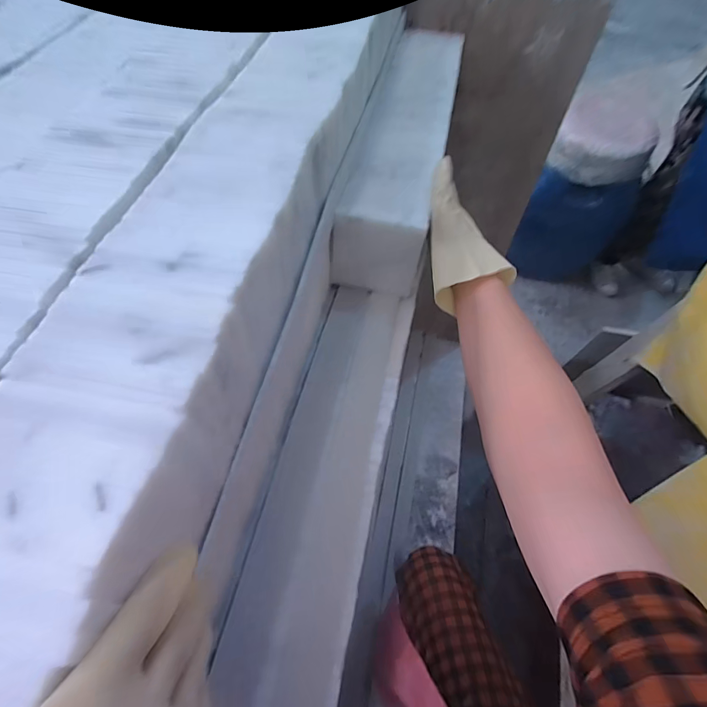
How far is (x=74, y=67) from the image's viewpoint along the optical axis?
1.142ft

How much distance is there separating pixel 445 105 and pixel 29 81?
45.8 centimetres

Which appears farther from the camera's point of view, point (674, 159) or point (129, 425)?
point (674, 159)

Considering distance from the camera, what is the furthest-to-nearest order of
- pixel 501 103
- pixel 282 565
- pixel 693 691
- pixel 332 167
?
pixel 501 103 → pixel 332 167 → pixel 282 565 → pixel 693 691

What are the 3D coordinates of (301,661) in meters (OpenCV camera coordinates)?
(-0.041, 0.244, 0.291)

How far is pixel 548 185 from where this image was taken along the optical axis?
119.8cm

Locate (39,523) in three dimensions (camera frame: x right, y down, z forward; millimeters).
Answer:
(-134, 72, 156)

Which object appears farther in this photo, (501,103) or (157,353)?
(501,103)

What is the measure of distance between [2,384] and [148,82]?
0.979ft

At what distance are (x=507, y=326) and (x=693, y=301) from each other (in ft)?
1.783

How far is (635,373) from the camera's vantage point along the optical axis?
29.60 inches

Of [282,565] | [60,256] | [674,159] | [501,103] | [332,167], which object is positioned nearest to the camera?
[60,256]

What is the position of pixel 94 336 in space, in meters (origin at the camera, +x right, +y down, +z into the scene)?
(-0.142, -0.009, 0.202)

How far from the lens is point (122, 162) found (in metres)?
0.279

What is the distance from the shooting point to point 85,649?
143 millimetres

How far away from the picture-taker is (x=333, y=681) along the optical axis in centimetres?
28.5

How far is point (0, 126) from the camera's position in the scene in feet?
0.997

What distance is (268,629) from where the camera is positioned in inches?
11.84

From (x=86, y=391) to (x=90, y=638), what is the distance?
0.106m

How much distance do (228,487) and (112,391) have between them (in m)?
0.110

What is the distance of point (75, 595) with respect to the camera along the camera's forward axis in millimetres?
142

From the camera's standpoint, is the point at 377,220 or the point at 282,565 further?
the point at 377,220

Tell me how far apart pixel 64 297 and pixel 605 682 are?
1.089 ft
